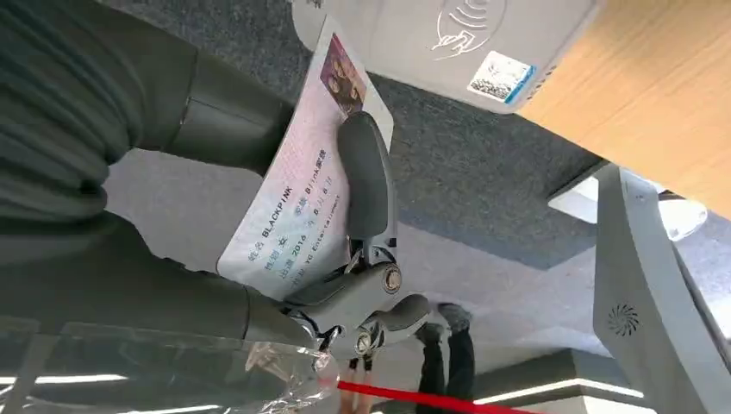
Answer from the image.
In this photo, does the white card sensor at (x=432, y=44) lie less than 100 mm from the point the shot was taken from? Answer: no
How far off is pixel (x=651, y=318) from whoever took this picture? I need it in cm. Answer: 98.9 cm
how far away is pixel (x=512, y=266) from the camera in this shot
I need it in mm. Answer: 1903 mm
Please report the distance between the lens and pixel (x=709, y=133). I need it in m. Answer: 0.235 m
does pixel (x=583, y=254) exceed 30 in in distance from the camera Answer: yes
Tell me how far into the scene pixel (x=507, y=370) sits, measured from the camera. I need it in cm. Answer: 328.6 cm
